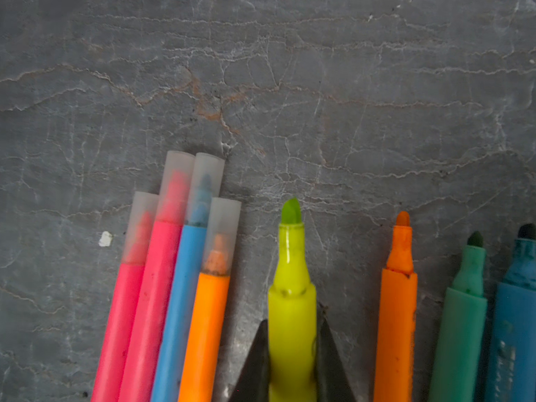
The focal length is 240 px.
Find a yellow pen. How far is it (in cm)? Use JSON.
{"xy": [291, 294], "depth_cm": 8.3}
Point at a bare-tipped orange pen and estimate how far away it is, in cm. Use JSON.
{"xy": [393, 380], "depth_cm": 10.0}
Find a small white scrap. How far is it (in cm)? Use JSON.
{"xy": [106, 237], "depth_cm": 13.9}
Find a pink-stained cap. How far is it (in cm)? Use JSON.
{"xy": [145, 201], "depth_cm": 12.5}
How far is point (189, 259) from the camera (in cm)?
11.8
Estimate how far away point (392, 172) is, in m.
0.121
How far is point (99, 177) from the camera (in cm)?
14.4
